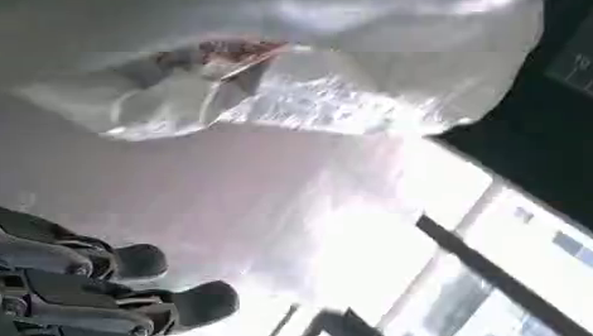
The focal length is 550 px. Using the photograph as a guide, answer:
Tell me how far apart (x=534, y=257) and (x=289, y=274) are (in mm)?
2357

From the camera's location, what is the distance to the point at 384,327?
9.221 feet

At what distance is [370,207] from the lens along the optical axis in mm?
584

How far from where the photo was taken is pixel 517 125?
11.86 inches

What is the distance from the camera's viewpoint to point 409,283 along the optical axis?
9.224 ft

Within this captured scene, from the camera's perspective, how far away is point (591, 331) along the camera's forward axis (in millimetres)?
2442

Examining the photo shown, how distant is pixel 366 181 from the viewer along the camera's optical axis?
532 mm

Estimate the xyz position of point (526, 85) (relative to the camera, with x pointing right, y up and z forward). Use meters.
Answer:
(0.116, 0.043, 0.303)

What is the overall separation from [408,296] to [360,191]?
2393 mm

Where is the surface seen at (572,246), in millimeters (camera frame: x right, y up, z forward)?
(1178, -345, 2572)

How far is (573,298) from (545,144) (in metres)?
2.522

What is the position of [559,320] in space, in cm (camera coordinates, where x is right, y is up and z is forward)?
(108.4, -64.0, 246.5)

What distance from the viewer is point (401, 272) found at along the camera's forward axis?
2836 mm

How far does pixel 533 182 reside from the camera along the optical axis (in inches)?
11.63

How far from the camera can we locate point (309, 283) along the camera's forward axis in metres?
0.594
